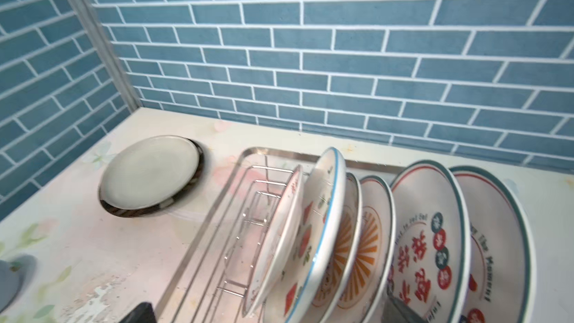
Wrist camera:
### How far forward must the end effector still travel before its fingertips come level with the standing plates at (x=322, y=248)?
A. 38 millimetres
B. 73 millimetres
B.

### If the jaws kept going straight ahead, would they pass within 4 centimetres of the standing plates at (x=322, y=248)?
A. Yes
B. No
B.

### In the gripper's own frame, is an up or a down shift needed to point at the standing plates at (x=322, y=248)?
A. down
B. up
A.

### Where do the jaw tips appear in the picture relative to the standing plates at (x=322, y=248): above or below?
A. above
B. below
B.

